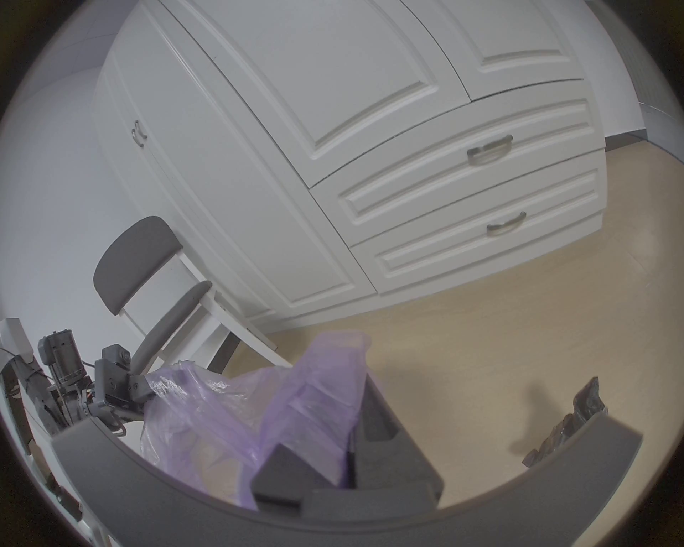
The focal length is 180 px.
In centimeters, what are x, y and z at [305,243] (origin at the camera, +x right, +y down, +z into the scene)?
(-10.1, -8.6, 51.4)

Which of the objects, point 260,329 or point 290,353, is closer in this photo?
point 290,353

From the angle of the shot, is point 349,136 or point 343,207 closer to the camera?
point 349,136

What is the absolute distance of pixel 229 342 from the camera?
3.319 ft

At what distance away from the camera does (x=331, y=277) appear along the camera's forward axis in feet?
1.890

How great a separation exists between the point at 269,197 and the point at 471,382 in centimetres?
64.4

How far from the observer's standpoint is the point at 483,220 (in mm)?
364

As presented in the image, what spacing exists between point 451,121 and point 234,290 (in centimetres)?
91.0

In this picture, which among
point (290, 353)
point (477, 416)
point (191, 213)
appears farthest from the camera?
point (290, 353)

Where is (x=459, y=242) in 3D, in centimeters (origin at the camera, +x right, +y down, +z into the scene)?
(29.6, -7.9, 41.3)

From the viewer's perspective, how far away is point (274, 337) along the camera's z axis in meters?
0.885

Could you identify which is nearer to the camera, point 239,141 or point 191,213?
point 239,141

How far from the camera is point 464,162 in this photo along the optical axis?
301mm

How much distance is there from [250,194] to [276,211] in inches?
3.48

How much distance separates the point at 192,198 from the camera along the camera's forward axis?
0.483m

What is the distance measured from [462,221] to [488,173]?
123mm

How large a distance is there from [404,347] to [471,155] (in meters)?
0.486

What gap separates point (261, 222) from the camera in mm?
498

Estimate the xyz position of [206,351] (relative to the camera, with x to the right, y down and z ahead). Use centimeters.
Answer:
(-78.6, 44.7, 87.3)

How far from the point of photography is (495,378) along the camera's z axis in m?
0.276

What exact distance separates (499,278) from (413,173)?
0.386 meters

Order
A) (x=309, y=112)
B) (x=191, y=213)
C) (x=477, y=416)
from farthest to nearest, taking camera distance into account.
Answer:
(x=191, y=213) > (x=309, y=112) > (x=477, y=416)

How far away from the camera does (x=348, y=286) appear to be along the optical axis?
1.923 ft
